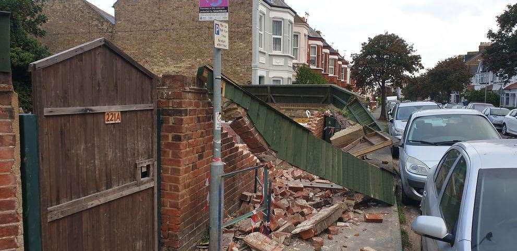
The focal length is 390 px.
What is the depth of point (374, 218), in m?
6.146
